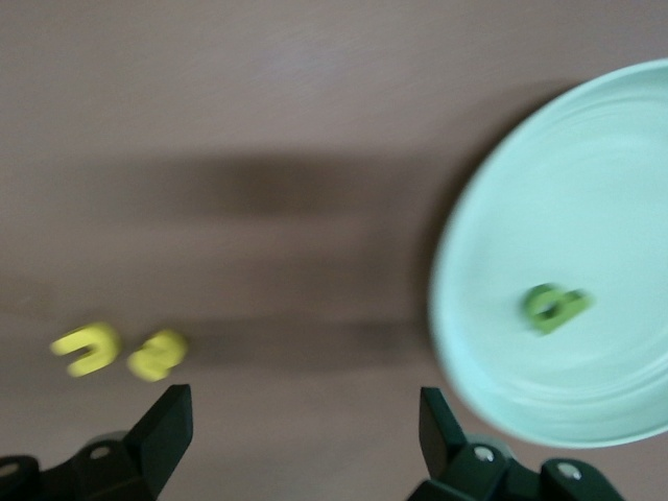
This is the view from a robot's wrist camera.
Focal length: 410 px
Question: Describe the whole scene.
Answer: A pale turquoise plate sits on the right side of a brownish-grey surface, with a small green letter-like piece on it. Two yellow pieces shaped like letters or numbers lie on the surface to the left. The black fingers of a gripper reach in from the bottom, and soft shadows fall across the middle.

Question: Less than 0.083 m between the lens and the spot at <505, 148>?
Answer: no

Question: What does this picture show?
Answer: A robot gripper's camera looks down at a brownish-grey surface with small yellow and green pieces and a pale turquoise plate.

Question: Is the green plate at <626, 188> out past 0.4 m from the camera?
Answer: no

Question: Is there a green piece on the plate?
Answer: Yes, a small green piece is lying on the plate.

